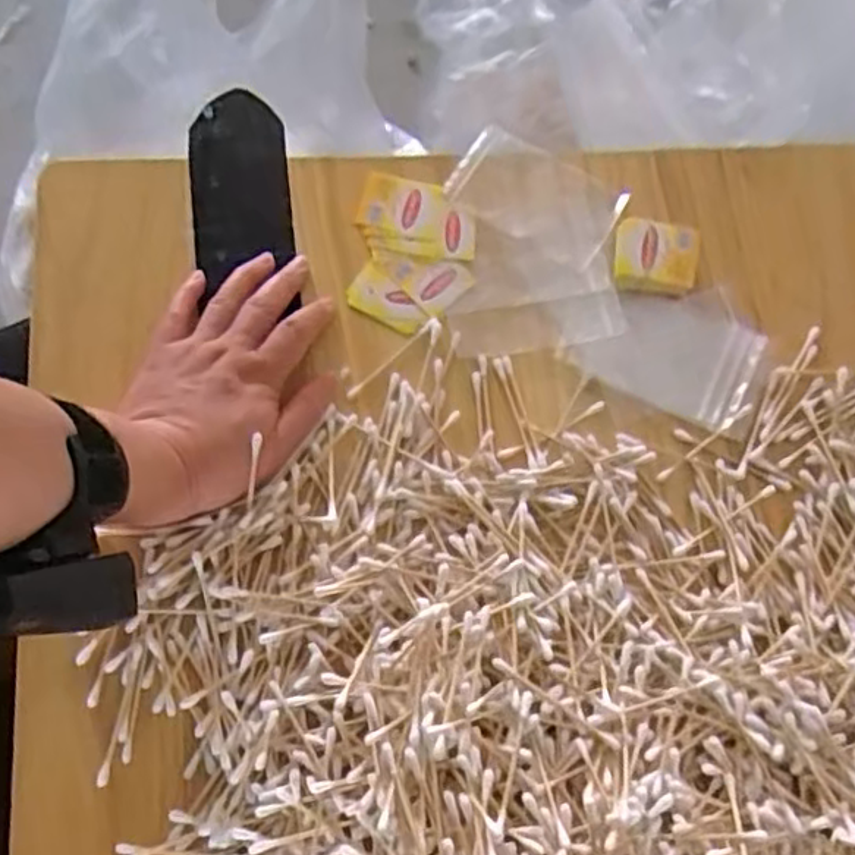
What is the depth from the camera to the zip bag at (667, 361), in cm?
50.1
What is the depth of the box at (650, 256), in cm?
51.2
